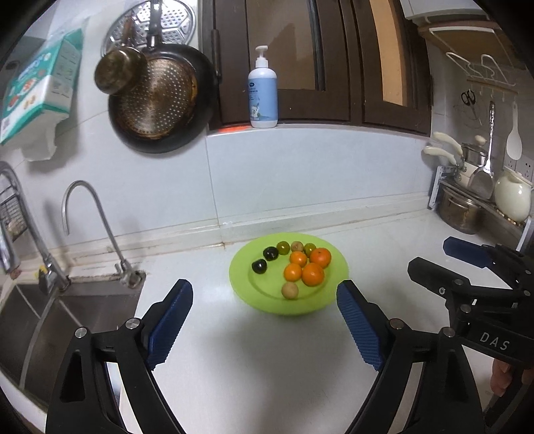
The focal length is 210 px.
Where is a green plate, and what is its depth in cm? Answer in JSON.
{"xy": [260, 291], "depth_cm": 33.6}
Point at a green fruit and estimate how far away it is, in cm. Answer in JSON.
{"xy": [282, 246], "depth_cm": 41.4}
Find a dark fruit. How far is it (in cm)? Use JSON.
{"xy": [258, 265], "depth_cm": 36.9}
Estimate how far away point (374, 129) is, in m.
0.456
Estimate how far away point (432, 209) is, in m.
0.558
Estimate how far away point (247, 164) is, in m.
0.410
